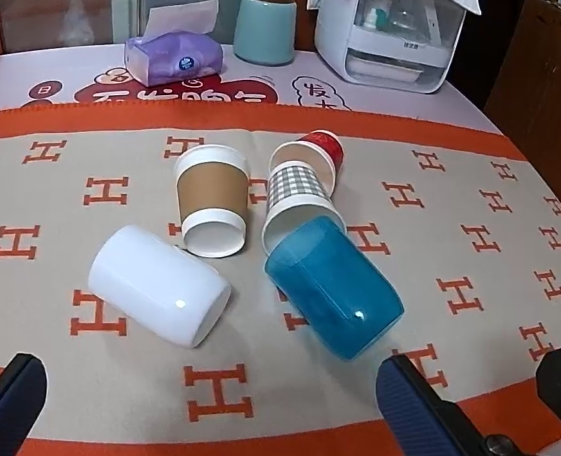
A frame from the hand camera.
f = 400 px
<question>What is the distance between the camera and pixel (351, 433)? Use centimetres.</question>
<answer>26.3 centimetres</answer>
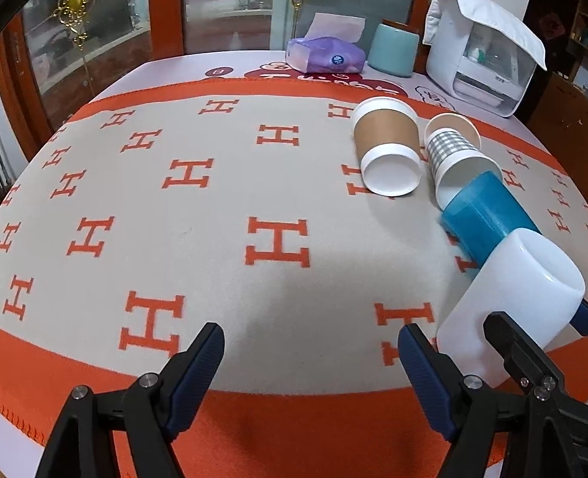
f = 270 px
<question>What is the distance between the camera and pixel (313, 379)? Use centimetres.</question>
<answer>14.0 centimetres</answer>
